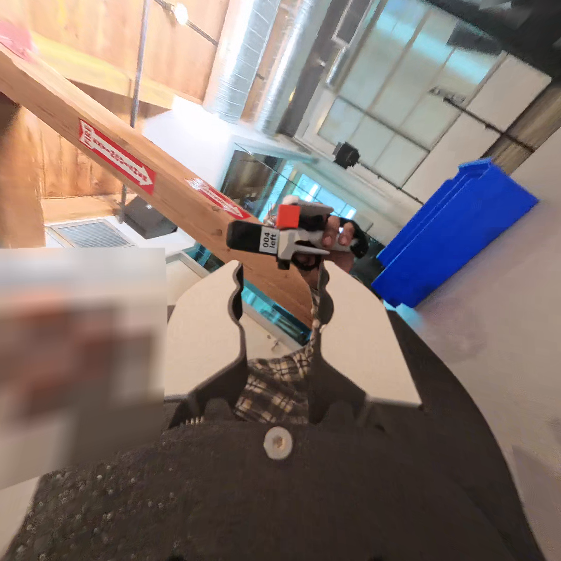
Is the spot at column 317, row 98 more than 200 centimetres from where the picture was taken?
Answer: Yes
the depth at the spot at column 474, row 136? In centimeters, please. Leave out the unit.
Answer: 381
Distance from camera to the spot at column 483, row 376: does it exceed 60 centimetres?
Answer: No
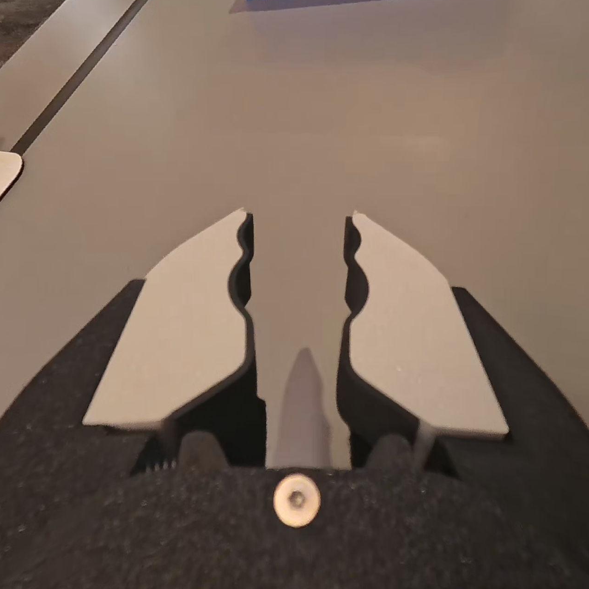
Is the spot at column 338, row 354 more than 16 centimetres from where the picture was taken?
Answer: Yes
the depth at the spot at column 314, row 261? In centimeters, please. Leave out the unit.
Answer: 24
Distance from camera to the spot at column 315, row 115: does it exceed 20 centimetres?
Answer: Yes
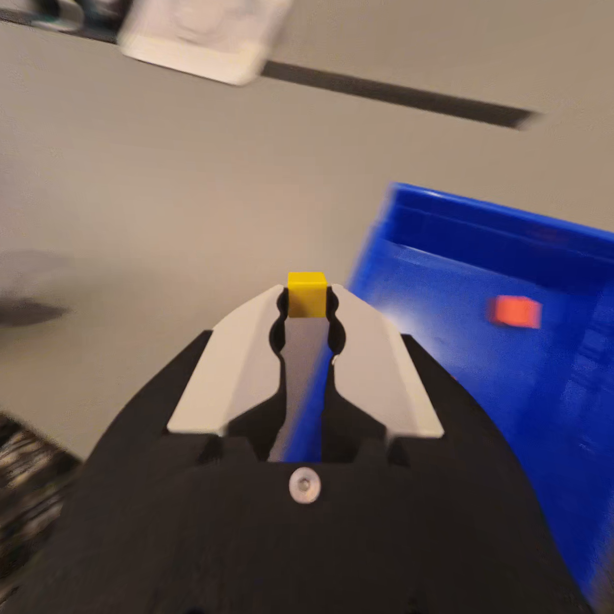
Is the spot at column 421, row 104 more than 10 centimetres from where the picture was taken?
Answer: Yes
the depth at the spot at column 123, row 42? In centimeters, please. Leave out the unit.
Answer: 40
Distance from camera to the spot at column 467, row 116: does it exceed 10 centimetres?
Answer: Yes
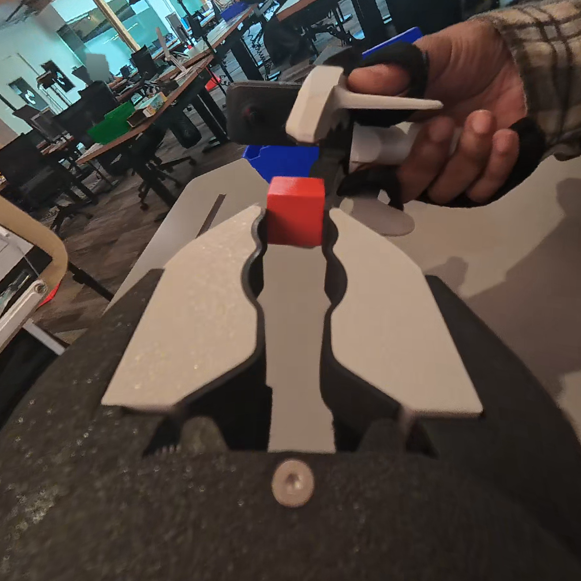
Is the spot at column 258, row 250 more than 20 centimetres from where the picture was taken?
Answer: No
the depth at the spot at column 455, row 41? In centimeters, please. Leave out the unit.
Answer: 18
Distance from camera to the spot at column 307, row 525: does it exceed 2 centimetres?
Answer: Yes
